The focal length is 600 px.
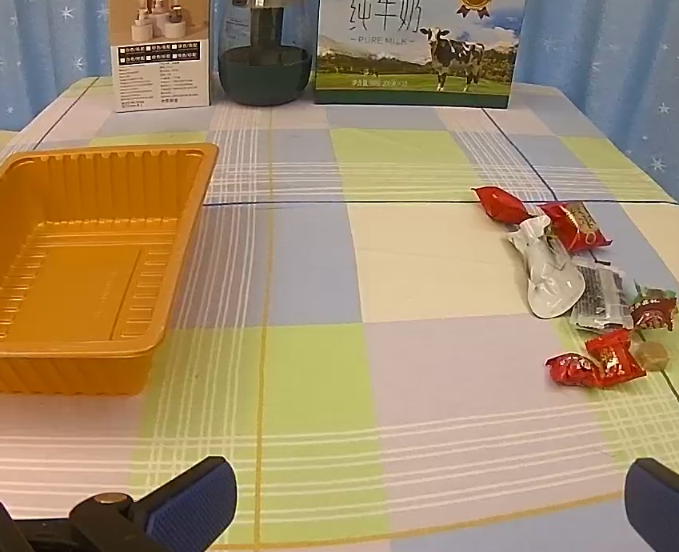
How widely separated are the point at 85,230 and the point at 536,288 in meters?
0.404

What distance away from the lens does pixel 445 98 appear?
792 mm

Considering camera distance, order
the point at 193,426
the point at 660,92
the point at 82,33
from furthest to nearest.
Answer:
the point at 82,33
the point at 660,92
the point at 193,426

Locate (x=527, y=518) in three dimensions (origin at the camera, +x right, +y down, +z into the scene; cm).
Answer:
(10.3, 13.6, 30.3)

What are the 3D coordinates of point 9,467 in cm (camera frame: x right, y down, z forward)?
(-21.0, 11.2, 31.9)

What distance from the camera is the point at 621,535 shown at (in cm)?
28.9

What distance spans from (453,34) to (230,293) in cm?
49.4

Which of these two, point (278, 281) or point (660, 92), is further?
point (660, 92)

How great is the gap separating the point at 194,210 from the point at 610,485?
338mm

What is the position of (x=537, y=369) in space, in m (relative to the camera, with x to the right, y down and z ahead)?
(0.138, 0.065, 0.399)

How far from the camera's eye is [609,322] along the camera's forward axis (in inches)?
16.30

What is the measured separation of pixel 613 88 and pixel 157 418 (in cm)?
91.9

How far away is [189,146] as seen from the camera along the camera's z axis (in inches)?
20.50

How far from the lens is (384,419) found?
0.363m

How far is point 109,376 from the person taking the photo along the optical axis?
0.342m

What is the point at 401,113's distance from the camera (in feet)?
2.515

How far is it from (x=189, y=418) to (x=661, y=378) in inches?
13.12

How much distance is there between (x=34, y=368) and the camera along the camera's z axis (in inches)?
12.91

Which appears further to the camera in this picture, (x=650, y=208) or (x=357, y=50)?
(x=357, y=50)

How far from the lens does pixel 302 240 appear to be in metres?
0.521

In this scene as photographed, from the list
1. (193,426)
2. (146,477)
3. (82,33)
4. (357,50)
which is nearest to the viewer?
(146,477)

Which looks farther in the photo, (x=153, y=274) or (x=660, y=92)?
(x=660, y=92)

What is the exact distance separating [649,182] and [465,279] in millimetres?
334
